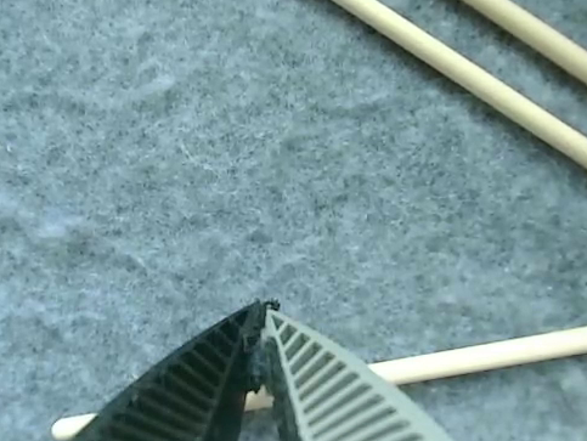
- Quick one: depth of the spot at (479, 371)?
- About 12.6 centimeters from the camera.
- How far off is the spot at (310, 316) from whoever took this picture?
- The spot at (310, 316) sits about 13.1 centimeters away.
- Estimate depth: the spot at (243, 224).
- Somewhere near 13.5 centimeters.
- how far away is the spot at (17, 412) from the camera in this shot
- Depth: 13.4 centimeters.
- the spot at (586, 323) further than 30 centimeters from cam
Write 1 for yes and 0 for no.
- 0
